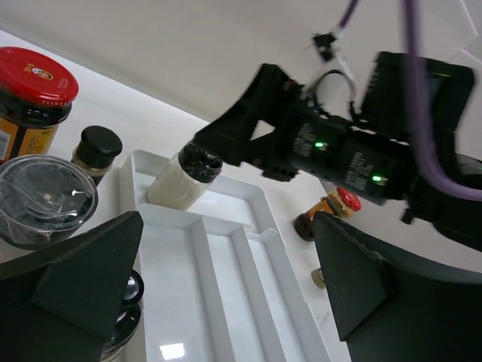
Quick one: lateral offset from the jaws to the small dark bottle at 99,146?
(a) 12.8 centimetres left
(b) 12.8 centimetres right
(a)
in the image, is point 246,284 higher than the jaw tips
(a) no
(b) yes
(a)
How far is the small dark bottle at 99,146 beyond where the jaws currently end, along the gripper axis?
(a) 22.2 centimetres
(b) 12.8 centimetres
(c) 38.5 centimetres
(b)
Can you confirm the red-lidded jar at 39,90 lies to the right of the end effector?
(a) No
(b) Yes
(a)
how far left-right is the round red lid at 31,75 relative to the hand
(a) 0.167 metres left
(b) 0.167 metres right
(a)
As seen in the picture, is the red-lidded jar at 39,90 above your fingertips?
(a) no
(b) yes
(b)
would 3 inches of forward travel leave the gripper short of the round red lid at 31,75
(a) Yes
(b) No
(a)
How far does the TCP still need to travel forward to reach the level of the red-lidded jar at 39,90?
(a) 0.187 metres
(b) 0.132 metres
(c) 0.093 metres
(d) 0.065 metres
(b)
